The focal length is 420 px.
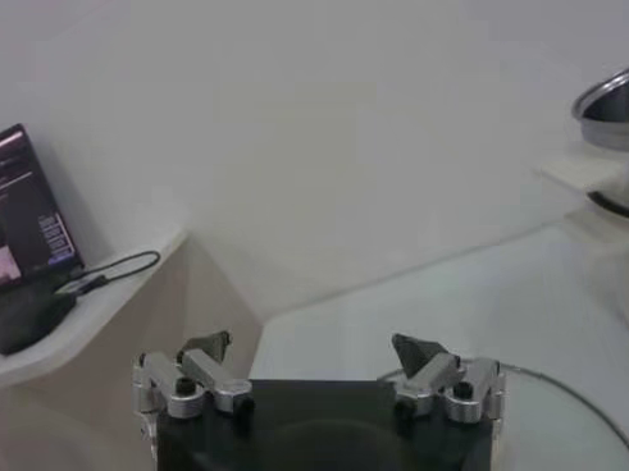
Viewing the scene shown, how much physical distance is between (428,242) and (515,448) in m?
0.369

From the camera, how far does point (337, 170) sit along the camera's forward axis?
660 millimetres

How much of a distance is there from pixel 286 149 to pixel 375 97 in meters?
0.154

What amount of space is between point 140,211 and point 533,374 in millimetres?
622

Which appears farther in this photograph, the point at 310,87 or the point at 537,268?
the point at 310,87

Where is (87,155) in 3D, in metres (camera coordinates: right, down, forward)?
(-0.383, -0.135, 0.693)

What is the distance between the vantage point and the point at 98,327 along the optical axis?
434mm

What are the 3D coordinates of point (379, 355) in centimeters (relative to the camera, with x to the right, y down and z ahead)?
(8.2, 15.1, 53.4)

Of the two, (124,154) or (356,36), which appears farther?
(124,154)

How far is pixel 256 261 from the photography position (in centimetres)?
72.5

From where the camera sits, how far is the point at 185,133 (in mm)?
666

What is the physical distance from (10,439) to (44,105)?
76.9 centimetres

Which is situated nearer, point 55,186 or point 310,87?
point 310,87

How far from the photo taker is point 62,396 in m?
0.870

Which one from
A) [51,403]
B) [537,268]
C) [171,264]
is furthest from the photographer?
[51,403]

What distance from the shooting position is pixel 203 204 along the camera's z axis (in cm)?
70.2

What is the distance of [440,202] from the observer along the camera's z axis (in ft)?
2.166

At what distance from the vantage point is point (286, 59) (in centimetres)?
61.6

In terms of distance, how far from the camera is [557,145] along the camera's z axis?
61.9 cm

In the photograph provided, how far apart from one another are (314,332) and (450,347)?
217 millimetres

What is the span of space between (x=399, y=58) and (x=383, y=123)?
0.300 ft

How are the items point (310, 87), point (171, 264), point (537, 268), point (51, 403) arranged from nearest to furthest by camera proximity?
point (537, 268), point (310, 87), point (171, 264), point (51, 403)

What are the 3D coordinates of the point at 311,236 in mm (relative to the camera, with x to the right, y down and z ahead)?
(-5, 1, 699)
